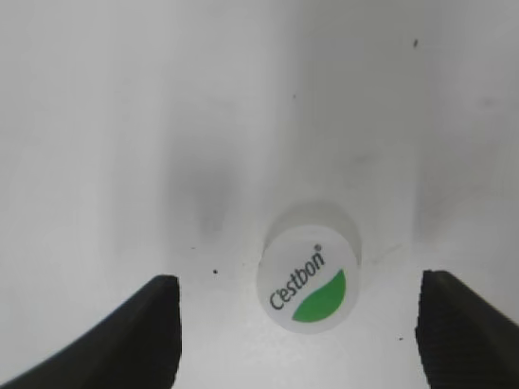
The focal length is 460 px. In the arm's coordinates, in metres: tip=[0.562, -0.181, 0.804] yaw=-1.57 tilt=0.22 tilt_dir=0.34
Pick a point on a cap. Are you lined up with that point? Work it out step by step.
Cap: at (309, 278)
Where the gripper would land: (303, 287)
Gap right in the image ≈ 0.001 m
Gap up in the image ≈ 0.002 m
Image right, in the arm's axes = (cos(yaw), sin(yaw)) = (cos(-1.57), sin(-1.57)) = (0.001, -1.000)
Image up, in the arm's axes = (-sin(yaw), cos(yaw)) = (1.000, 0.001)
Move = gap right × image right + gap up × image up = 0.001 × (0.001, -1.000) + 0.002 × (1.000, 0.001) = (0.002, -0.001) m
New position = tip + move = (0.562, -0.181) + (0.002, -0.001) = (0.564, -0.182) m
Distance to move = √(0.002² + (-0.001)²) = 0.002 m
Lined up (within 0.02 m)? 0.002 < 0.02, so yes
